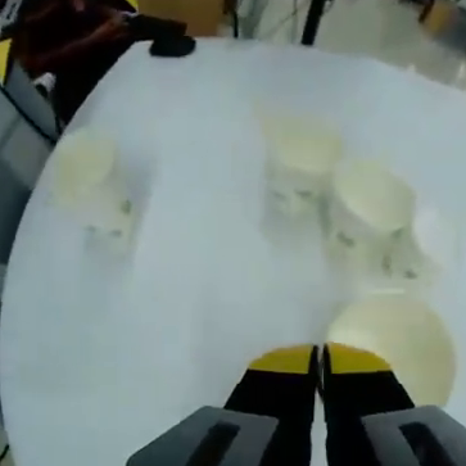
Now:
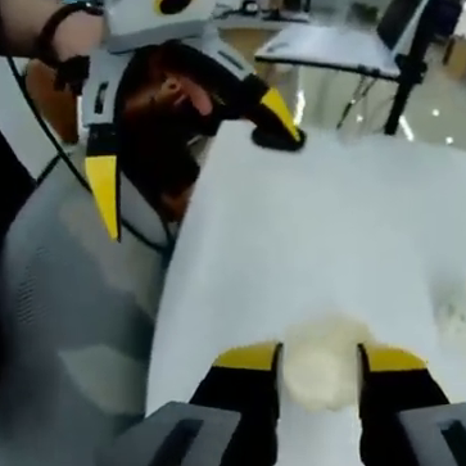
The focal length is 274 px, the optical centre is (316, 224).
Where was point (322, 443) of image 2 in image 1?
[109, 299]
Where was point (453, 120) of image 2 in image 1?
[422, 72]
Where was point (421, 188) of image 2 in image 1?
[301, 81]
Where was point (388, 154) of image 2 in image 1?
[277, 56]
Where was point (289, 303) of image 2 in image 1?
[121, 166]
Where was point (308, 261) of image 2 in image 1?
[151, 133]
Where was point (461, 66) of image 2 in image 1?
[436, 23]
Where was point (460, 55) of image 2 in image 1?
[437, 14]
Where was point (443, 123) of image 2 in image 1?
hidden
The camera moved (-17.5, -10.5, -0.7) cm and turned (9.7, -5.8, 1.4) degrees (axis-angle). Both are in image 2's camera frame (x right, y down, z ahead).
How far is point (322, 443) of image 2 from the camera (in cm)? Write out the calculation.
In image 1: (109, 299)
Lens distortion: too large to triangulate
Depth ≈ 20.0 cm
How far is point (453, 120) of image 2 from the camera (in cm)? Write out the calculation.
In image 1: (422, 72)
Lens distortion: too large to triangulate
Depth ≈ 292.2 cm
